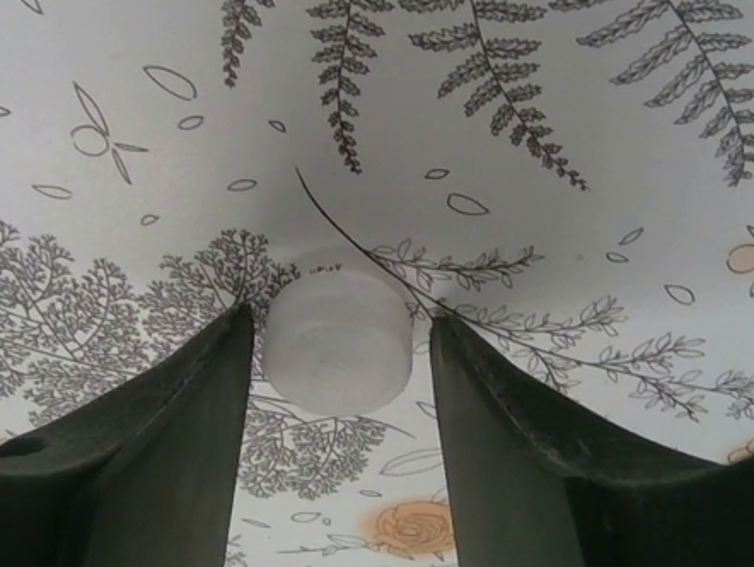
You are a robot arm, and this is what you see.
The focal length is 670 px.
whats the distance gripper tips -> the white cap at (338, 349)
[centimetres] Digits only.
1.3
